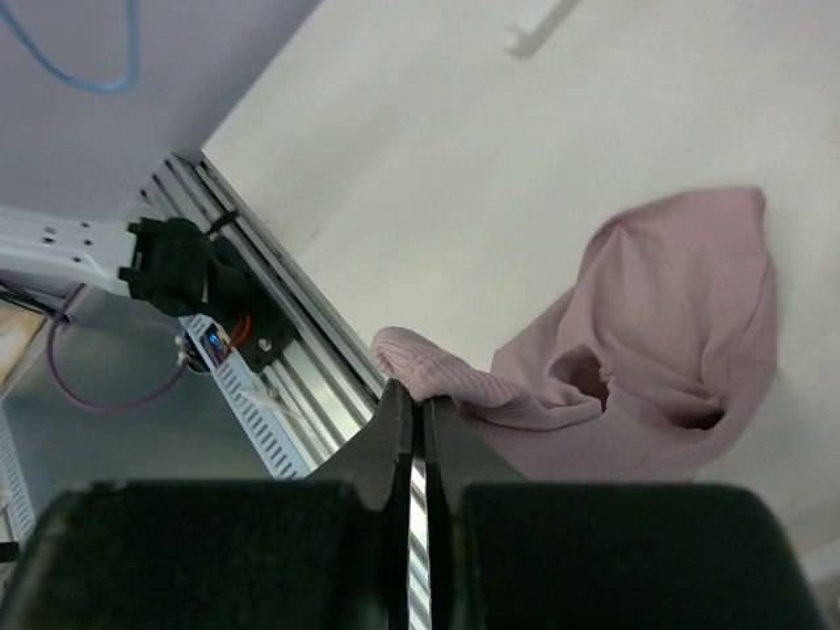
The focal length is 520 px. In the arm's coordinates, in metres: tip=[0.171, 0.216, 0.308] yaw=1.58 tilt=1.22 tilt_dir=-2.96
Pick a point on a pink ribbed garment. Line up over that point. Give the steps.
Pink ribbed garment: at (643, 373)
Where the gripper would land: (419, 387)
Error right in the picture ≈ 0.048 m
Error up in the picture ≈ 0.054 m
Picture right, in the arm's axes = (cos(yaw), sin(yaw)) = (cos(1.58), sin(1.58)) = (-0.009, 1.000)
Picture up, in the arm's axes = (-sin(yaw), cos(yaw)) = (-1.000, -0.009)
Move = error right × picture right + error up × picture up = 0.048 × (-0.009, 1.000) + 0.054 × (-1.000, -0.009) = (-0.054, 0.048) m
Target = tip + move = (0.171, 0.216) + (-0.054, 0.048) = (0.117, 0.264) m
Length of the move = √((-0.054)² + 0.048²) = 0.072 m
Lined up before the move (within 0.02 m)? 0.072 ≥ 0.02, so no
